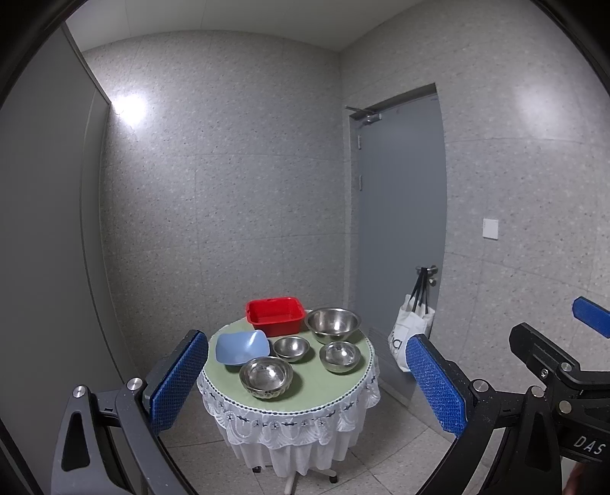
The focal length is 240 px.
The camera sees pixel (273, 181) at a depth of 5.8 ft.
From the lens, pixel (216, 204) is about 5.3 ft away.
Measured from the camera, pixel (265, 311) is 3.6 ft away.
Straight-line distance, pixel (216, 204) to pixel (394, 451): 7.2 ft.
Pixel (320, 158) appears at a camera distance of 6.3 ft.
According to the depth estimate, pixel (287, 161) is 5.9 ft from the camera.
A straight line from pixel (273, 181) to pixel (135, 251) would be 3.9 ft long.
